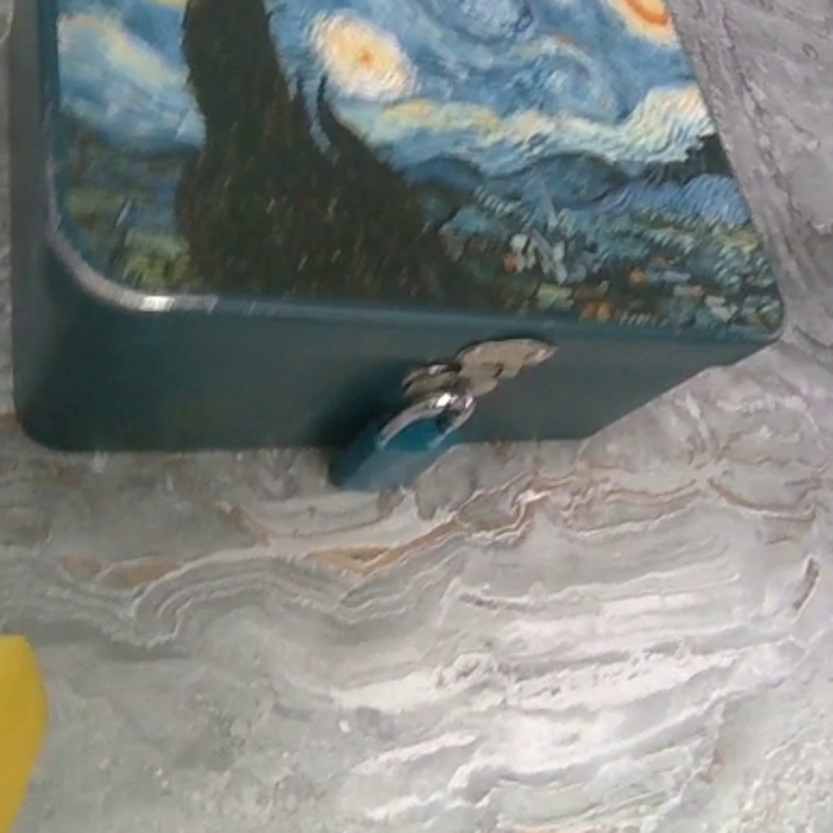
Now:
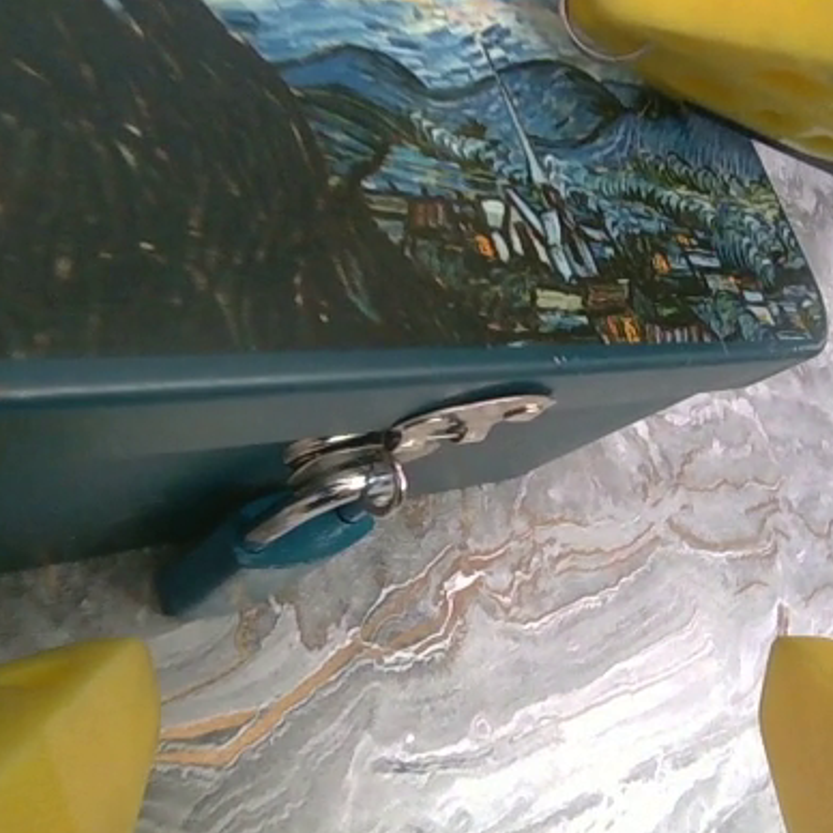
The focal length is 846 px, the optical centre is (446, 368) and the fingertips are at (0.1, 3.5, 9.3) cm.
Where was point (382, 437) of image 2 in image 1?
[452, 364]
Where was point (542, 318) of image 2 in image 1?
[540, 301]
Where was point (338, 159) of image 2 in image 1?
[428, 217]
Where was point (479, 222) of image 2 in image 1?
[509, 247]
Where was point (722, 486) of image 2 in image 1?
[765, 461]
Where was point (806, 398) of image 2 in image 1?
out of view
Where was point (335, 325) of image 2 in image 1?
[418, 296]
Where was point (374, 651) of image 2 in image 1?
[466, 528]
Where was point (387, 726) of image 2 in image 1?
[471, 575]
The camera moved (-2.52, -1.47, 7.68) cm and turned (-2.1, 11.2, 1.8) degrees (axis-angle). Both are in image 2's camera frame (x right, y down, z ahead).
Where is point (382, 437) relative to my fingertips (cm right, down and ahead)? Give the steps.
Same point in image 1: (452, 364)
Lens distortion: small
With the camera's turn undone = (452, 364) rotated by (2.1, -11.2, -1.8) degrees = (284, 335)
Shift in y = 335 - 437 = -102 px
Pixels from centre = 335 - 368 = -33 px
Depth = (focal length * move down - pixels from centre * move ahead) / shift = (846 * (-1.47) - (-33) * 7.68) / (-102) = (-1243.62 - (-253.44)) / (-102) = -990.18 / (-102) = 9.7 cm
Right of the camera = (x - centre x) * depth / focal length = (382 - 446) * 9.7 / 846 = -0.7 cm
Down from the camera = (y - centre y) * depth / focal length = (437 - 368) * 9.7 / 846 = 0.8 cm
From the fingertips = (right, down, depth) - fingertips = (-0.7, 0.8, 9.7) - (0.1, 3.5, 9.3) = (-0.8, -2.7, 0.4) cm
Is that point where the fingertips would close? no
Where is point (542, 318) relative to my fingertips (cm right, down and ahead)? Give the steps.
Same point in image 1: (540, 301)
Lens distortion: small
With the camera's turn undone = (540, 301) rotated by (2.1, -11.2, -1.8) degrees = (371, 269)
Shift in x = 371 - 542 = -171 px
Pixels from centre = 371 - 446 = -75 px
Depth = (focal length * move right - pixels from centre * move ahead) / shift = (846 * (-2.52) - (-75) * 7.68) / (-171) = (-2131.92 - (-576)) / (-171) = -1555.92 / (-171) = 9.1 cm
Right of the camera = (x - centre x) * depth / focal length = (542 - 446) * 9.1 / 846 = 1.0 cm
Down from the camera = (y - centre y) * depth / focal length = (318 - 368) * 9.1 / 846 = -0.5 cm
From the fingertips = (right, down, depth) - fingertips = (1.0, -0.5, 9.1) - (0.1, 3.5, 9.3) = (0.9, -4.0, -0.2) cm
Is that point where the fingertips would close? no
